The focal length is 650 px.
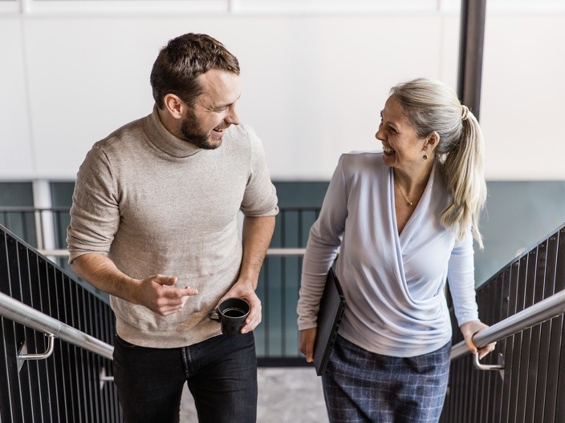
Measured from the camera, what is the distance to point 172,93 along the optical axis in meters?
1.67

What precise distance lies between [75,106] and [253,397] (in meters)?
2.71

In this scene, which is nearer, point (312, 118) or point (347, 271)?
point (347, 271)

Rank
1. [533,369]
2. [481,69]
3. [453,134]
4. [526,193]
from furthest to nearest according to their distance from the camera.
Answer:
[526,193] → [481,69] → [533,369] → [453,134]

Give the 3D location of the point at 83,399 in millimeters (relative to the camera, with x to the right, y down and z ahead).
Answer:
(-763, 720, 2478)

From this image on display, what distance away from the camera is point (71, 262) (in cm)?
180

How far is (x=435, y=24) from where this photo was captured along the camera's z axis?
12.9 feet

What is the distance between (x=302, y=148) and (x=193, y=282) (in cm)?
243

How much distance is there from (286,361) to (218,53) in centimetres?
304

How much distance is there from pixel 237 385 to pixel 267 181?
0.63 meters

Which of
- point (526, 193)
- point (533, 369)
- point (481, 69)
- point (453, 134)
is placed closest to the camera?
point (453, 134)

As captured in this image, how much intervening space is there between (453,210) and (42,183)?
342cm

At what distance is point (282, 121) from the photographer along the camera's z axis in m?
4.15

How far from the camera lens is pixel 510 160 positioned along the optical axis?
4188mm

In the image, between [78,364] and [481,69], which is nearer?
[78,364]

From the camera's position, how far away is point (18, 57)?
3994mm

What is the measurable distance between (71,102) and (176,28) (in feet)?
2.69

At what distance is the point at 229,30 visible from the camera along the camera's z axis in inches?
157

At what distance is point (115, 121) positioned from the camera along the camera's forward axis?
417 cm

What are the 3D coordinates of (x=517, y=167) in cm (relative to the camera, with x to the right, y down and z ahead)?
(151, -29, 420)

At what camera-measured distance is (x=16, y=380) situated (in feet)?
6.05

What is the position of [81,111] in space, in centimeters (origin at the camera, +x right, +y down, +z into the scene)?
(-128, -64, 412)

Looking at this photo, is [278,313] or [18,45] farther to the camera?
[278,313]
